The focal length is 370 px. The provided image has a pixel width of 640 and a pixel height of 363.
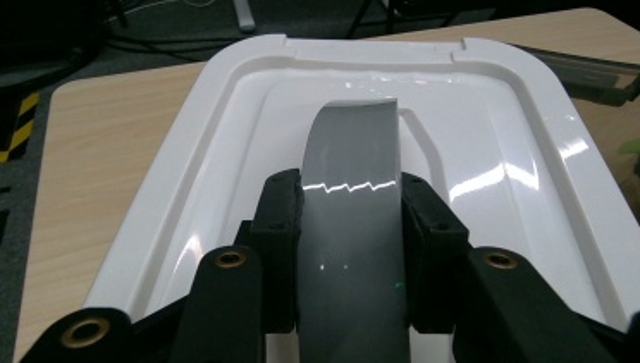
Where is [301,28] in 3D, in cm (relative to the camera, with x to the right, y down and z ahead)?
(-8.5, -71.3, 174.1)

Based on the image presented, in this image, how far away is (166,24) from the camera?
1699 mm

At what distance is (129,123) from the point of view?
1.240 feet

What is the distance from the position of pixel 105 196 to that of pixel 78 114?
123mm

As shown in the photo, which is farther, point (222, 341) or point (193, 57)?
point (193, 57)

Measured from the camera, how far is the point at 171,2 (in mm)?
1834

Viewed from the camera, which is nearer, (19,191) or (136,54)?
(19,191)

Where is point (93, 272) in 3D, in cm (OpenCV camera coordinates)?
(-16.9, 6.8, 27.3)

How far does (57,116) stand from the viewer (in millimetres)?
377

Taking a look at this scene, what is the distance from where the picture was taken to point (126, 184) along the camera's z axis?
12.85 inches

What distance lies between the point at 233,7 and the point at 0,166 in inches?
48.02

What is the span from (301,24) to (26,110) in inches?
45.77

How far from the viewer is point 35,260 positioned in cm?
27.6

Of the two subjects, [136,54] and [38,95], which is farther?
[136,54]

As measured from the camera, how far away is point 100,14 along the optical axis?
5.009 feet

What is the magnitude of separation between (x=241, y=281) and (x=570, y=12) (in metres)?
0.732

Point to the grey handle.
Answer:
(350, 227)

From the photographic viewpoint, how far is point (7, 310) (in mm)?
833
